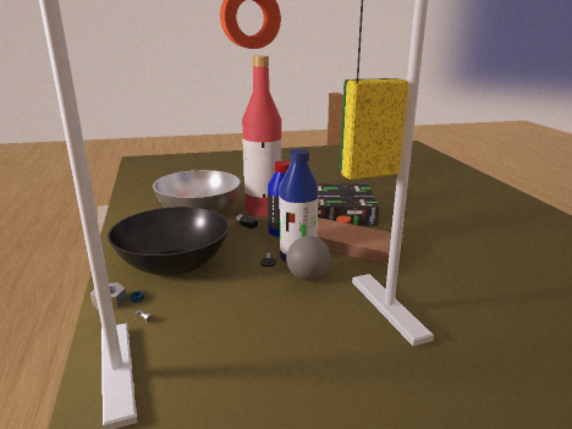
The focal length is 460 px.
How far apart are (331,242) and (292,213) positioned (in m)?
0.106

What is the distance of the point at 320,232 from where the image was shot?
2.650 ft

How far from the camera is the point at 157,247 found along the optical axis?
2.589ft

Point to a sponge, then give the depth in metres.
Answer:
(372, 127), 0.515 metres

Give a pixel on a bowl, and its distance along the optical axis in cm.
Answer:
[198,187], 100.0 cm

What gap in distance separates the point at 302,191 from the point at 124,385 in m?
0.359

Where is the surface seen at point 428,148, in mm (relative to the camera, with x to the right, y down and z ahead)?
(447, -207, 1439)

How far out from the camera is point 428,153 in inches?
54.55

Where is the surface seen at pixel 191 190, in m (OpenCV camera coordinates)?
(-0.200, -0.052, 0.996)

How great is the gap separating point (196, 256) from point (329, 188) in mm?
388

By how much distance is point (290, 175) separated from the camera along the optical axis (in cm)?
70.9

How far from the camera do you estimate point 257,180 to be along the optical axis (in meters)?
0.910

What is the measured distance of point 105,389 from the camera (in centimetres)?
48.4

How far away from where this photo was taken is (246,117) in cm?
87.9

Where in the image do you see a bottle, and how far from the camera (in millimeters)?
(260, 139), 878 millimeters

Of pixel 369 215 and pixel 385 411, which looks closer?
pixel 385 411

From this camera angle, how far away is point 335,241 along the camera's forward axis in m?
0.779

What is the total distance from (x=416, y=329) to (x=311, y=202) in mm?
250

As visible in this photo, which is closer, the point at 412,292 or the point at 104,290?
the point at 104,290
